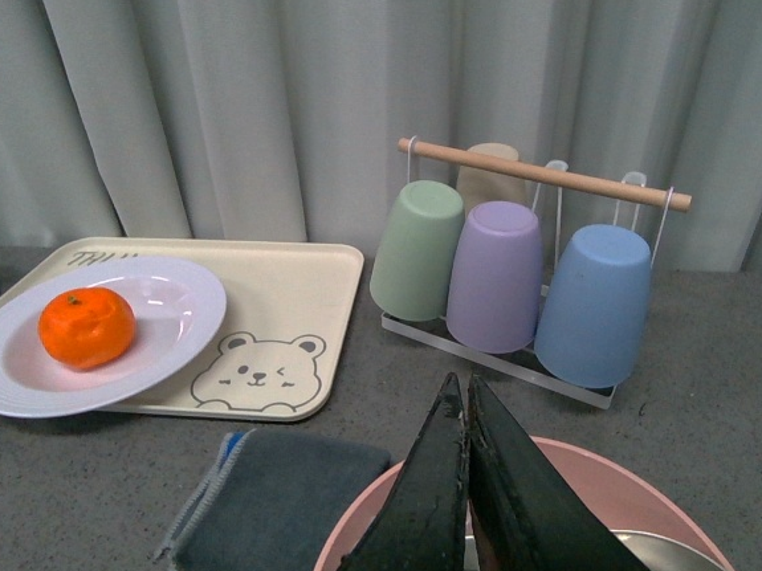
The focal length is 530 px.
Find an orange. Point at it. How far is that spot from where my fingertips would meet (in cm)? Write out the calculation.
Where the fingertips would meet: pixel (447, 387), depth ≈ 10.0 cm
Orange: pixel (85, 327), depth ≈ 45.2 cm
Ahead = object depth - fingertip depth = 45.2 - 10.0 = 35.2 cm
Right of the fingertips ≈ -28.5 cm
Down from the fingertips ≈ 2.9 cm
Straight-line distance = √(ahead² + right² + down²) = √(35.2² + (-28.5)² + 2.9²) = 45.4 cm
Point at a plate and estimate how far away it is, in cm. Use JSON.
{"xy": [176, 298], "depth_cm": 54.9}
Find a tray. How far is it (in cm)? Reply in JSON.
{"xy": [289, 292], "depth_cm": 58.4}
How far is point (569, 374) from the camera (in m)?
0.40
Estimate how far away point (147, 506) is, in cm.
37.4
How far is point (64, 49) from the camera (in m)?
0.51
